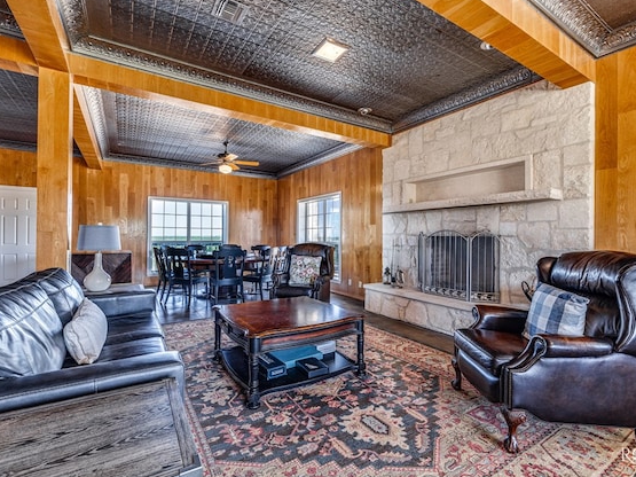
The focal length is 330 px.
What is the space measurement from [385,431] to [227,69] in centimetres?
353

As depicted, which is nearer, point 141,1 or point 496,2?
point 496,2

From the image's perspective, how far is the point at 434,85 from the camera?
12.6ft

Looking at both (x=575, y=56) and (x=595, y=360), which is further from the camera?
(x=575, y=56)

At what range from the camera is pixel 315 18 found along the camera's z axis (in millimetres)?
2666

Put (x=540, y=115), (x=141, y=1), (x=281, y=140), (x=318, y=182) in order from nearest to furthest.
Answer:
(x=141, y=1) → (x=540, y=115) → (x=281, y=140) → (x=318, y=182)

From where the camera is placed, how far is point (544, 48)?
97.6 inches

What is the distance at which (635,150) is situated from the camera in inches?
111

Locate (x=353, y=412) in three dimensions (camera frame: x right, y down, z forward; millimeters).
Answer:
(233, 1141, 2185)

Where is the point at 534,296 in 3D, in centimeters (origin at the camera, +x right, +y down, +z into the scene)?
(157, 42, 241)

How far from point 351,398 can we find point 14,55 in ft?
12.4

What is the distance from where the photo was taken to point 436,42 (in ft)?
9.81

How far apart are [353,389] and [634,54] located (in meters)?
3.64

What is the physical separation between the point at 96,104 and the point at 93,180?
293cm

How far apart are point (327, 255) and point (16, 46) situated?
12.6 ft

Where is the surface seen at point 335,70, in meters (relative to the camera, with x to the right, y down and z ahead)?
(0.18, -1.77, 3.48)

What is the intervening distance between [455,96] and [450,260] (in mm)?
2023

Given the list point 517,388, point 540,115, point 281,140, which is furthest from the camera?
point 281,140

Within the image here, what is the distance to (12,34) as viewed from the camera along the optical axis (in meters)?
2.65

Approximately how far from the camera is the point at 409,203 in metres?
4.70

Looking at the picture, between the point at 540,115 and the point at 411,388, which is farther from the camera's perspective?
the point at 540,115

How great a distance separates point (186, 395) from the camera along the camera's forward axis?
7.82 feet

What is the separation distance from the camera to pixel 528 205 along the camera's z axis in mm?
3440
